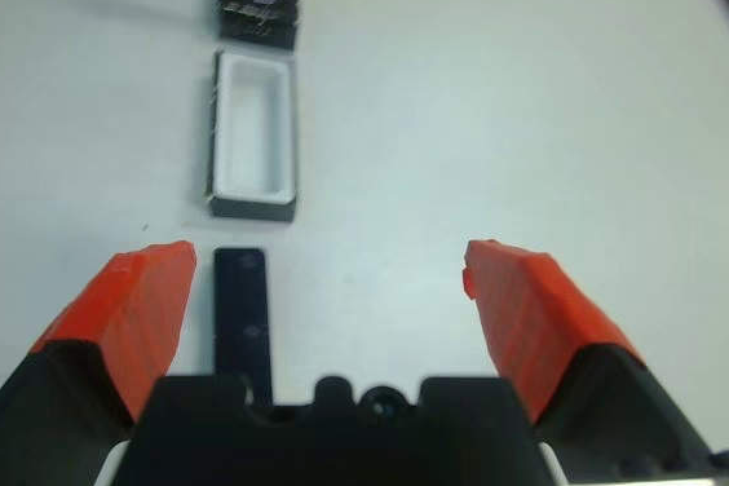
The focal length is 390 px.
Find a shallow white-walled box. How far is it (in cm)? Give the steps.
Position in the image: (253, 166)
Endpoints: (212, 133), (296, 139)
Apparent size = √((296 - 212)² + (139 - 133)²) = 84 px
True size ≈ 4.6 cm
Distance from the camera = focal length × true size / apparent size = 390 × 4.6 / 84 = 21.4 cm
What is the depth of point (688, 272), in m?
0.292
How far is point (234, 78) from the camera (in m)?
0.234
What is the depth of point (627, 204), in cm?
29.8
